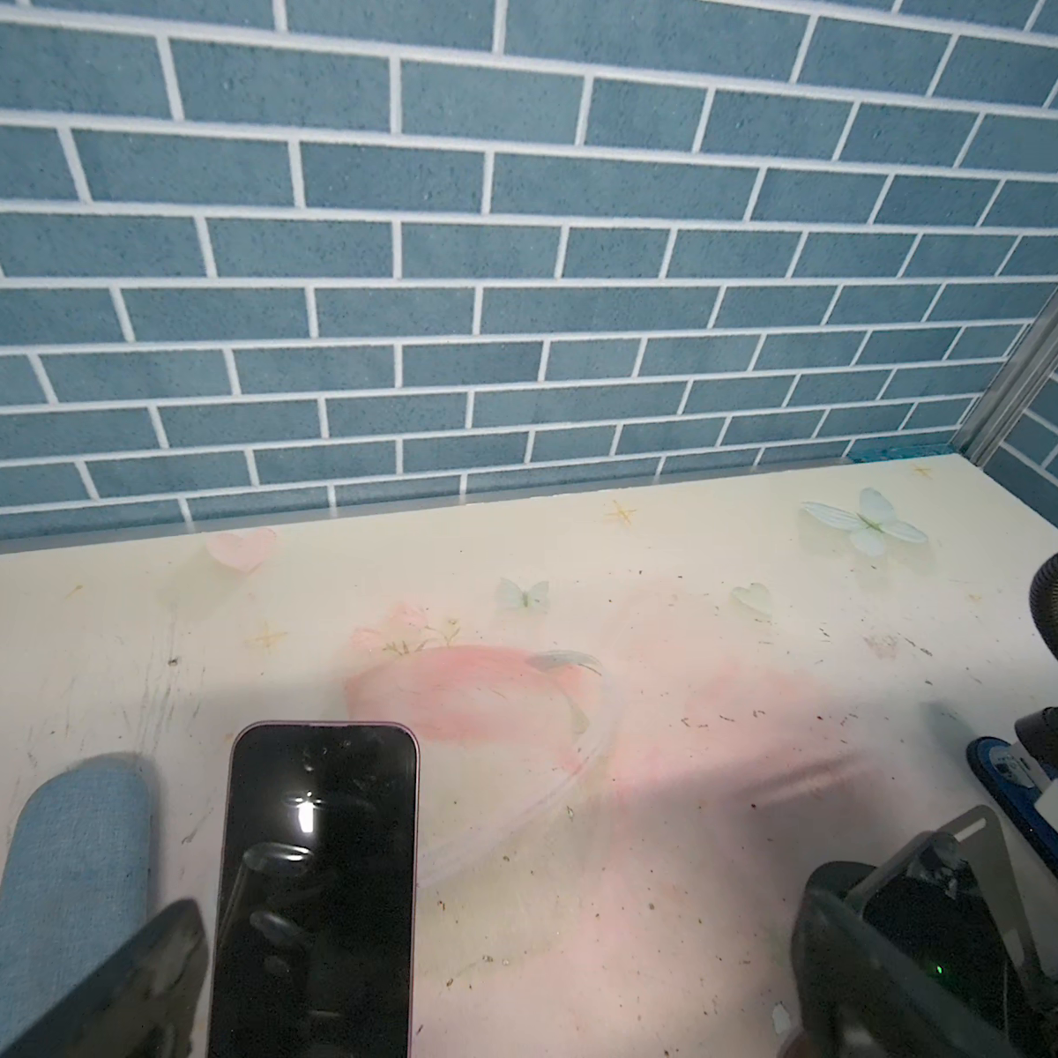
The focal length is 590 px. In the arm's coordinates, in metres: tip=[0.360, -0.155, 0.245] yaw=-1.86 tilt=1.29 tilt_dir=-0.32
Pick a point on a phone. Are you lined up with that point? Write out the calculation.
Phone: pixel (319, 831)
Going straight down, the gripper lands: below the image
Error right in the image ≈ -0.050 m
Error up in the image ≈ 0.069 m
Image right, in the arm's axes = (cos(yaw), sin(yaw)) = (cos(-1.86), sin(-1.86)) = (-0.285, -0.958)
Image up, in the arm's axes = (-sin(yaw), cos(yaw)) = (0.958, -0.285)
Move = error right · image right + error up · image up = -0.050 · (-0.285, -0.958) + 0.069 · (0.958, -0.285) = (0.080, 0.028) m
New position = tip + move = (0.360, -0.155) + (0.080, 0.028) = (0.440, -0.127) m
Distance to move = √(0.080² + 0.028²) = 0.085 m
Lined up (within 0.02 m)? 0.085 ≥ 0.02, so no
